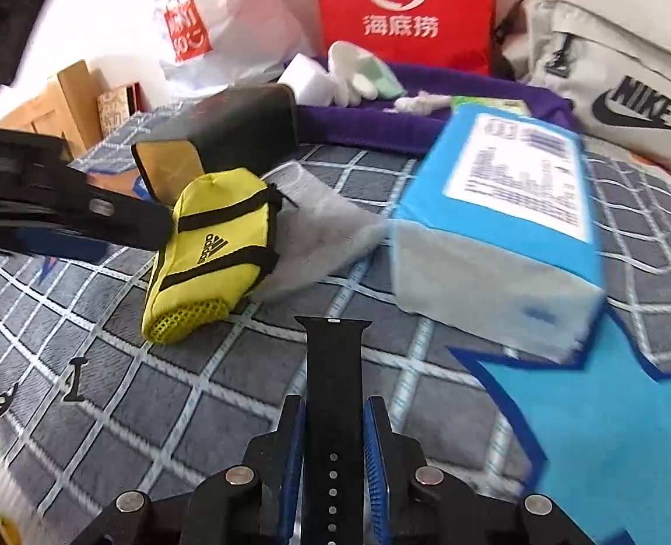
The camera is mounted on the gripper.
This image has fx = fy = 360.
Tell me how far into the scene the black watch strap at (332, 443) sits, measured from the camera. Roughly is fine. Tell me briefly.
Looks like 0.11 m.
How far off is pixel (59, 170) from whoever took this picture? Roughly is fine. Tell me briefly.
Around 0.07 m.
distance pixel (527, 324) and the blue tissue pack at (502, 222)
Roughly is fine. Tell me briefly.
Looks like 0.05 m.
